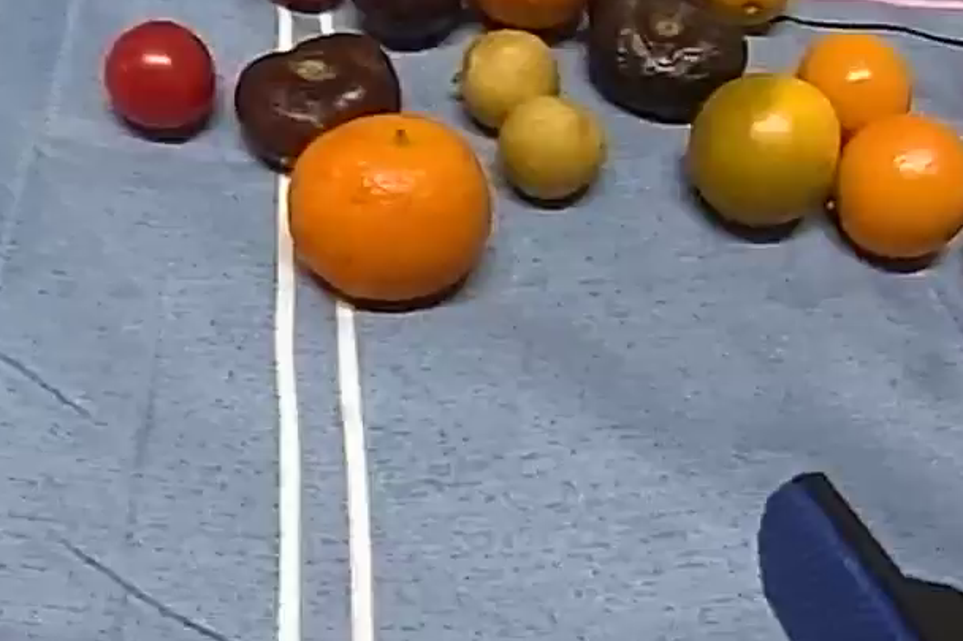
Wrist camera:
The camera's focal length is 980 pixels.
Prompt: Toward which side of the frame must the dark wrinkled fruit located at (322, 81) be moved to get to the red tomato located at (163, 81)? Say left or right. Format: JSON
Response: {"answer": "left"}

Prompt: Is the red tomato located at (163, 81) wider than a width of 6 cm? Format: JSON
Response: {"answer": false}

